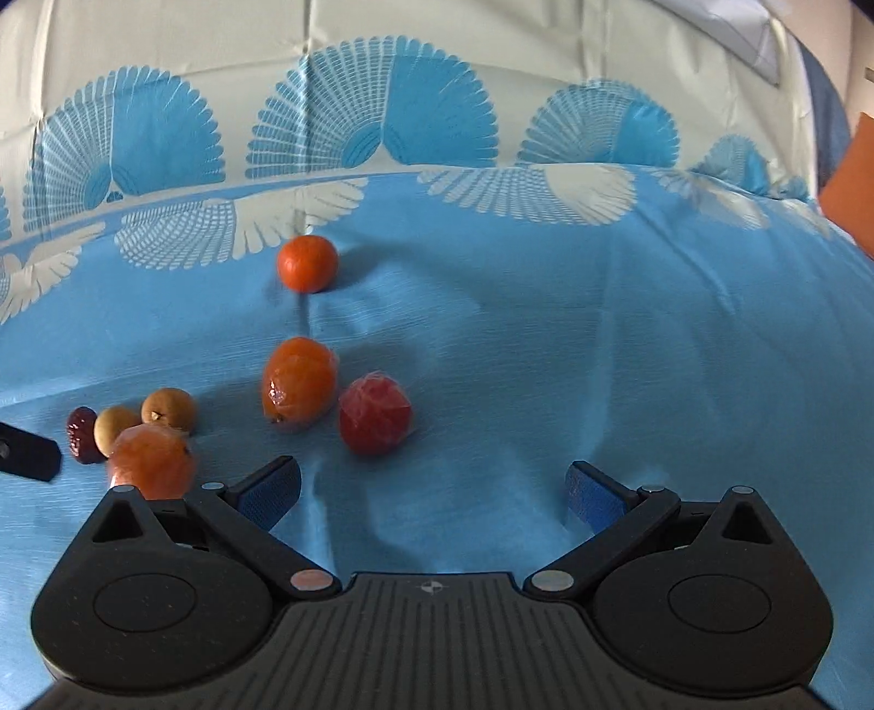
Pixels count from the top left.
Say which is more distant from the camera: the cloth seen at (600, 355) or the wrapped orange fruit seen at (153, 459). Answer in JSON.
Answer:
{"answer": "cloth"}
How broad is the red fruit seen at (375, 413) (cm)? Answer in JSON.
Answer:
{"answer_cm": 3.1}
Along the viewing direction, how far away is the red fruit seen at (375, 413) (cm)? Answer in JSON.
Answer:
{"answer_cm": 15.2}
